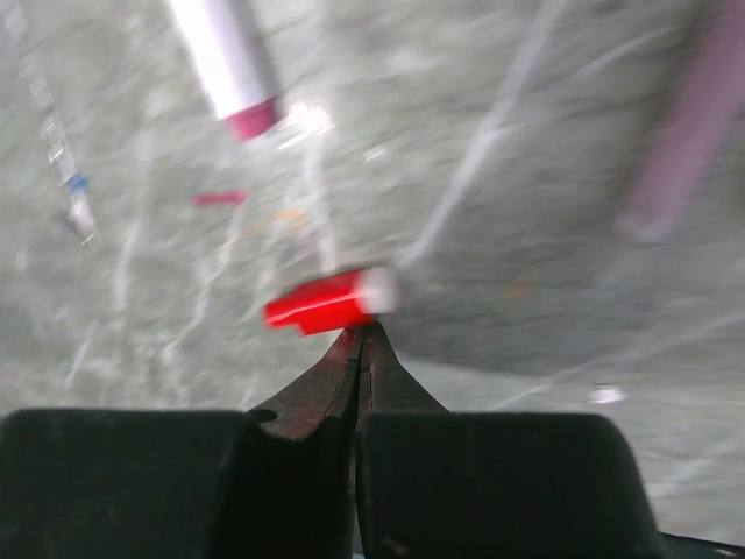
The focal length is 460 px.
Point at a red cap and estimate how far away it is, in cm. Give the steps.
Location: (326, 303)
Opposite edges: (263, 320), (396, 286)
Span in the image = sqrt((396 - 263)^2 + (320 - 286)^2) = 137 px
Physical span: about 4.4 cm
Depth = focal length * physical span / span in the image = 460 * 4.4 / 137 = 14.8 cm
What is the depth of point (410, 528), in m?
0.030
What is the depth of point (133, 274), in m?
0.154
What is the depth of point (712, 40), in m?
0.090
